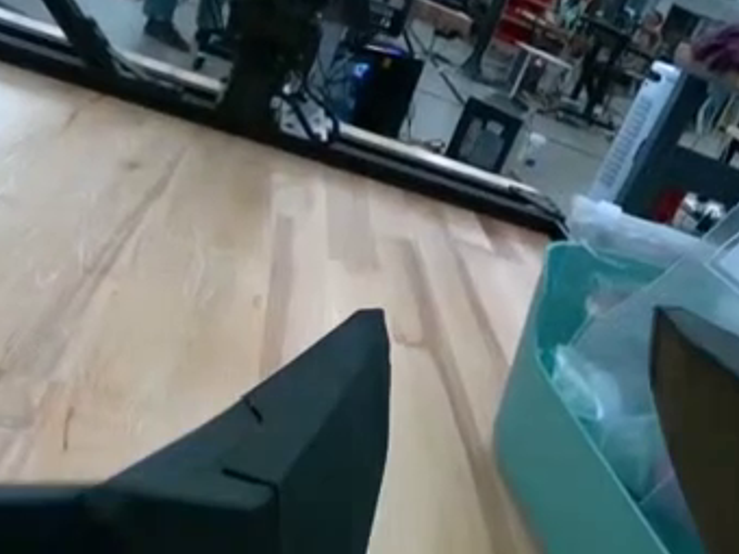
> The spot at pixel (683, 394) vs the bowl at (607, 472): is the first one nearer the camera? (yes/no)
Yes.
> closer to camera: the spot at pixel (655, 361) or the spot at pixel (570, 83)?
spot at pixel (655, 361)
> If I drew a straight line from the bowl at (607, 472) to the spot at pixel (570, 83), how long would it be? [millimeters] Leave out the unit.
5459
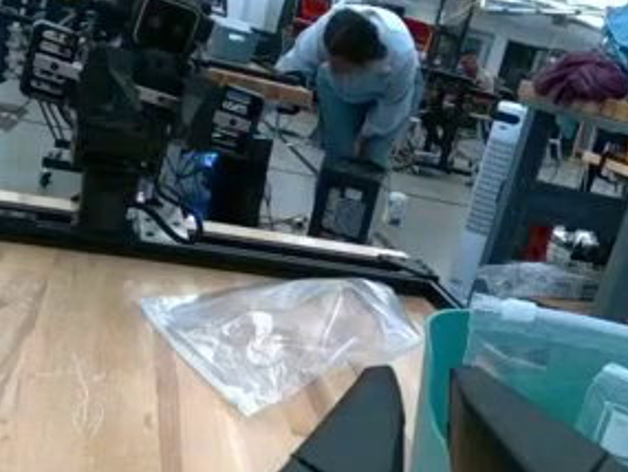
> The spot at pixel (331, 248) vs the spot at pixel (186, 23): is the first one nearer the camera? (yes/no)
No.
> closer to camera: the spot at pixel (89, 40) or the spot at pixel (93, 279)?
spot at pixel (89, 40)
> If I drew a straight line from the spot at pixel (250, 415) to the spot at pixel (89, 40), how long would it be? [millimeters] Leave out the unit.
311
